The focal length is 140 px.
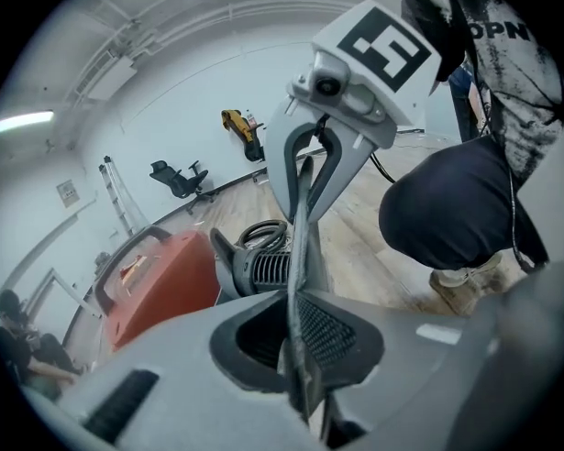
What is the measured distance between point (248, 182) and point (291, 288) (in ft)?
7.70

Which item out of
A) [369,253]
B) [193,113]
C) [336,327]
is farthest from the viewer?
[193,113]

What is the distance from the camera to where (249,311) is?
0.247ft

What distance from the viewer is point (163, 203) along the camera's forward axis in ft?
7.34

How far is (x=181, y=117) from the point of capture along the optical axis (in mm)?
1813

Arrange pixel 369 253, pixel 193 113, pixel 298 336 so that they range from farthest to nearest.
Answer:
pixel 193 113 → pixel 369 253 → pixel 298 336

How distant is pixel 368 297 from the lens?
39.8cm

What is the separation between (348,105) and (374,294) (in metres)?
0.53

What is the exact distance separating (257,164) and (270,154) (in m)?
2.62

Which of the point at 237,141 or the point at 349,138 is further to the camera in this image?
the point at 237,141

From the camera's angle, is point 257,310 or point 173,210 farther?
point 173,210

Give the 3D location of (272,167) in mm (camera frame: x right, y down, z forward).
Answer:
(-9, -57, 130)

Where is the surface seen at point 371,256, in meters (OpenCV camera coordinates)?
(0.379, 0.131, 0.517)

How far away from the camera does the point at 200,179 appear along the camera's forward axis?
2.08m

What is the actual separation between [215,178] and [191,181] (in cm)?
56.6

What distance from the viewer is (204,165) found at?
7.522 feet

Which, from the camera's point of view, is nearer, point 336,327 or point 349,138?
point 336,327

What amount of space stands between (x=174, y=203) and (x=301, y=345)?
3067mm

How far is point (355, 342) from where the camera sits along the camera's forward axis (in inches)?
1.84

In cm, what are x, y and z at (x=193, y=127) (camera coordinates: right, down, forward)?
(-162.4, -177.4, 195.6)

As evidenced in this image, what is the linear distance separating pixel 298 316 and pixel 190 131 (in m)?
3.10

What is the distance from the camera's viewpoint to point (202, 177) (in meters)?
2.10

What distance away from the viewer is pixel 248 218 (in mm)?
1171
